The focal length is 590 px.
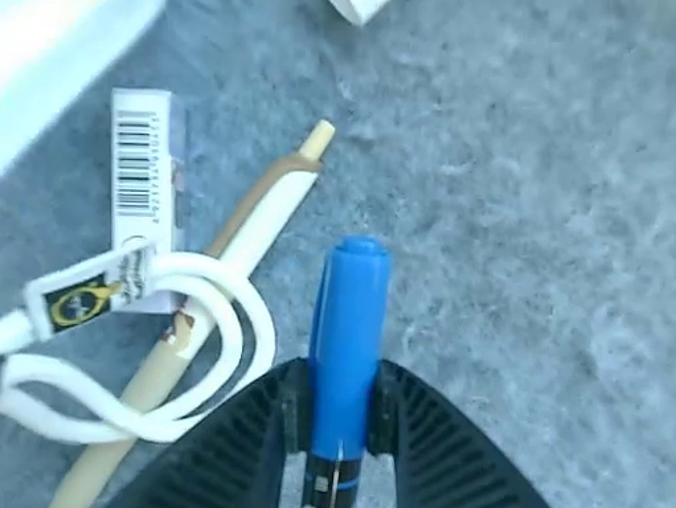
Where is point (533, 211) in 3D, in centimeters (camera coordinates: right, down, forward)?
(5.8, -1.3, 17.3)

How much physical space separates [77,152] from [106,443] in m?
0.09

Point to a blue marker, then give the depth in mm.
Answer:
(345, 307), 121 mm

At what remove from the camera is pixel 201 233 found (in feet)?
0.59

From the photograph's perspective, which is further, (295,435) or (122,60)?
(122,60)

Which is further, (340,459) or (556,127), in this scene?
(556,127)

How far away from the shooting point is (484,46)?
0.17 metres

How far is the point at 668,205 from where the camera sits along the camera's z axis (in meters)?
0.17

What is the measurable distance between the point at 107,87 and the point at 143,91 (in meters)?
0.02

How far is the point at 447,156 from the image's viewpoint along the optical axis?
17.4cm

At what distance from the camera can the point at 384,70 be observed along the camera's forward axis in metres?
0.17

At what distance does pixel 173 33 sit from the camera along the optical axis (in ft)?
0.58

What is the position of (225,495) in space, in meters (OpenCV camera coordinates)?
(-0.017, 0.036, 0.090)

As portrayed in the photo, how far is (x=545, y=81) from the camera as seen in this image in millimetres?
172

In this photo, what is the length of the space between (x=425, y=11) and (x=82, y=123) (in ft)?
0.34

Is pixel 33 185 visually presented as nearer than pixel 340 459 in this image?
No

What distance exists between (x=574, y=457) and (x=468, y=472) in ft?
0.33

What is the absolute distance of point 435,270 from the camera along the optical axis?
175 millimetres
